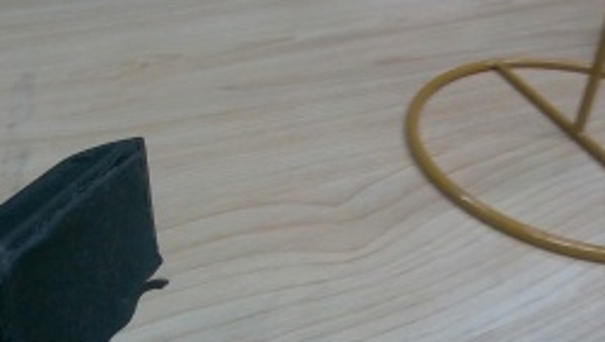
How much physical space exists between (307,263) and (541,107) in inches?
6.03

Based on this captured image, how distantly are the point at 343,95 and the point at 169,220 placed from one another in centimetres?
11.7

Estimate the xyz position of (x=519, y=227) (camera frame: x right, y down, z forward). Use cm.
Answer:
(8.0, 2.1, 18.8)

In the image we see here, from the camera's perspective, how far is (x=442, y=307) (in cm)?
16.6

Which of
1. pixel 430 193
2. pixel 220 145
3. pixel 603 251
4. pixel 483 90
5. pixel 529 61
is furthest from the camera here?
pixel 529 61

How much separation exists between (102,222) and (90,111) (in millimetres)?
214

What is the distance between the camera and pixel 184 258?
18.9cm

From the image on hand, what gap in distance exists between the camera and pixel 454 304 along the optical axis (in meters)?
0.166

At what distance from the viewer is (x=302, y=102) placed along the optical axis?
0.272m

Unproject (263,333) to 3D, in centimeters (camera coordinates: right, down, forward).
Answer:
(-1.1, 4.9, 16.3)

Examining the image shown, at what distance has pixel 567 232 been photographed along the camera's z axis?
0.188m

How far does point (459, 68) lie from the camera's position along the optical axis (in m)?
0.287

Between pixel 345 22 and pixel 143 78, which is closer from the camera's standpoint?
pixel 143 78

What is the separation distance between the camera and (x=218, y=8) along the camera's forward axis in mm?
383

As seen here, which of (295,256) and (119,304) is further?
(295,256)

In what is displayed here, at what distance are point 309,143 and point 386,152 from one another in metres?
0.036

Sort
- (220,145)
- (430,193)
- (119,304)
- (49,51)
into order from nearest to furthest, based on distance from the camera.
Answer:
1. (119,304)
2. (430,193)
3. (220,145)
4. (49,51)

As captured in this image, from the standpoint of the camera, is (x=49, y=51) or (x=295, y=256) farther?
(x=49, y=51)

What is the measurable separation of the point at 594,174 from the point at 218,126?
0.565 ft

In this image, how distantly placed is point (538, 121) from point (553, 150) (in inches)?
0.94

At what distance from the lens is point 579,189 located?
20.7cm

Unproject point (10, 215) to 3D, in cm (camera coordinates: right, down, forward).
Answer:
(-3.5, 0.5, 6.8)

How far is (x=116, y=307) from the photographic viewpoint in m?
0.081
